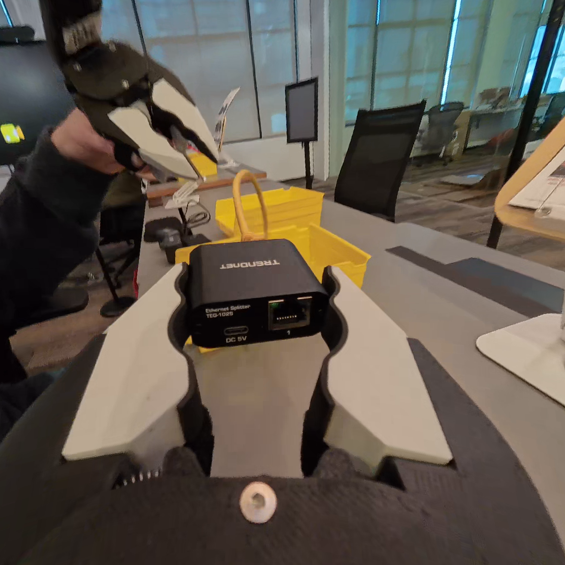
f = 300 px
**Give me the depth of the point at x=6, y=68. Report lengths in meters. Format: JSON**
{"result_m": 2.630}

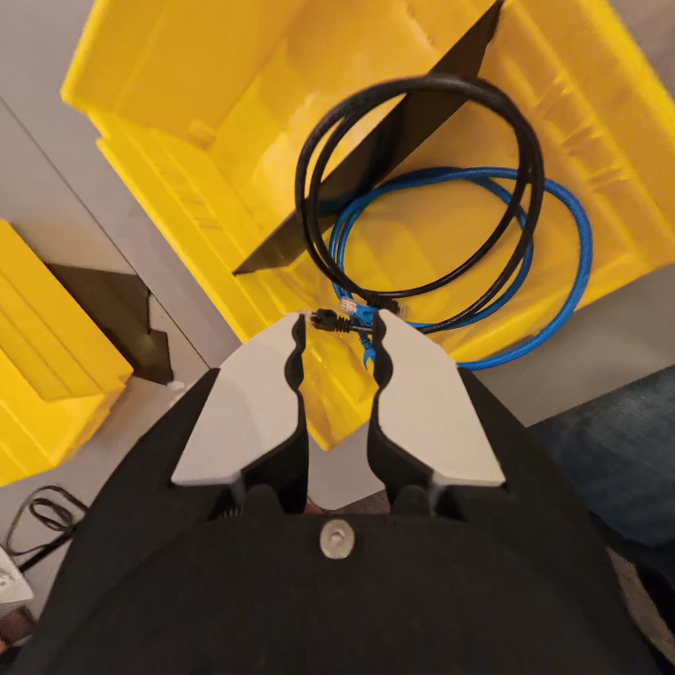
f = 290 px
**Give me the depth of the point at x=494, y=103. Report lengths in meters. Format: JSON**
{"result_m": 0.132}

